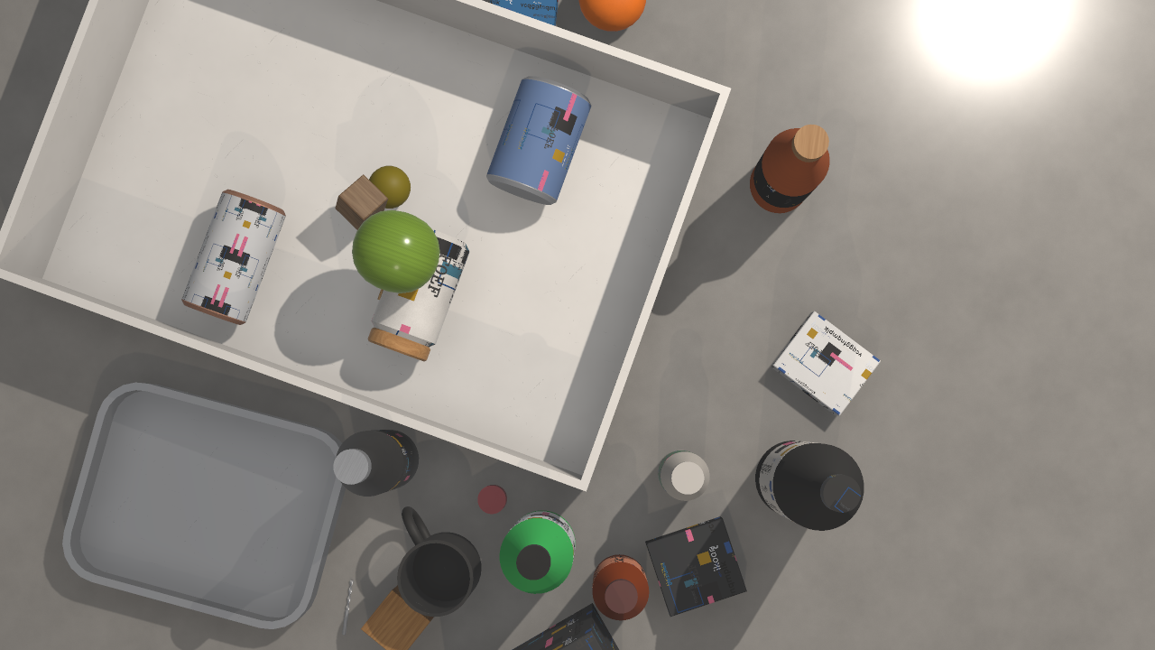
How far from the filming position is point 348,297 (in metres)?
1.50

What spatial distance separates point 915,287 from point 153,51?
2.665 ft

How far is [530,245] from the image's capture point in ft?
4.93

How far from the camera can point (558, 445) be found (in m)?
1.49

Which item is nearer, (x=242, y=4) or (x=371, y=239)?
(x=371, y=239)

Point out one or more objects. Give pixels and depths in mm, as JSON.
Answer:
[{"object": "bottle", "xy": [375, 461], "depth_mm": 1305}]

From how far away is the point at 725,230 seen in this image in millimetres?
1504

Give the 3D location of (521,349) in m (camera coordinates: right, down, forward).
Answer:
(-0.057, 0.025, 1.497)

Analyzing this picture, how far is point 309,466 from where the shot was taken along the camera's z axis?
1.49 meters

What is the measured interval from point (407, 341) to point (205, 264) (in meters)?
0.21

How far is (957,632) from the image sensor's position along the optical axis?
1.48 meters

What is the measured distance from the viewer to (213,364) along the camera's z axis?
1503 millimetres

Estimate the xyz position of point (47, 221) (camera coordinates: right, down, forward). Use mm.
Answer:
(-525, -102, 1471)

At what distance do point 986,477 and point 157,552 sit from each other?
83.4cm

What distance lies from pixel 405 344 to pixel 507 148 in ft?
0.70

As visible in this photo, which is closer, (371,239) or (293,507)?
(371,239)

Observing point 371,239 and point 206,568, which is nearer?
point 371,239

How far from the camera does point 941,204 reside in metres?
1.50
